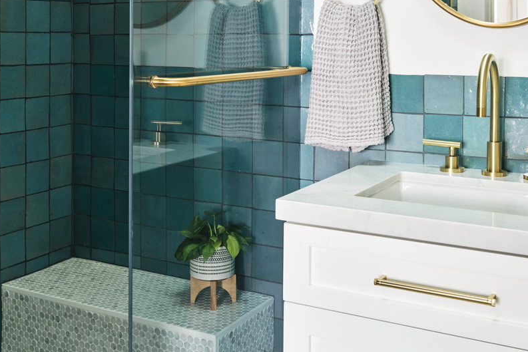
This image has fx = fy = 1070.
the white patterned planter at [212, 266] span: 0.11 meters
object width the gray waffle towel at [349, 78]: 0.20 meters
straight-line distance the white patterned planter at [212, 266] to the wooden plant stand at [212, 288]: 0.06 meters
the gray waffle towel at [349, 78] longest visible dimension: 0.38 meters
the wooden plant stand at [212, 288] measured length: 0.12 meters
